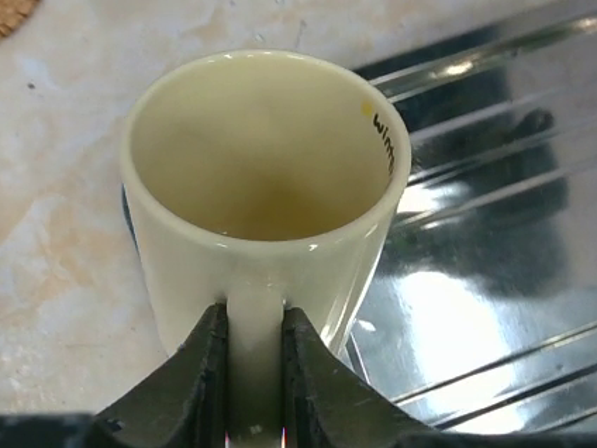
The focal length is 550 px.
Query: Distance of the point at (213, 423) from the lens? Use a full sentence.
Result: In this image, the depth of the point at (213, 423) is roughly 8.4 cm.
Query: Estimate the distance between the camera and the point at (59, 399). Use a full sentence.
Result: The image puts the point at (59, 399) at a depth of 26.7 cm.
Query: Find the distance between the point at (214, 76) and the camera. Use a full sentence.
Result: The point at (214, 76) has a depth from the camera of 16.6 cm.
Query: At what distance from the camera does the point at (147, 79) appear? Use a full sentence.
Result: The camera sees the point at (147, 79) at a depth of 28.6 cm.
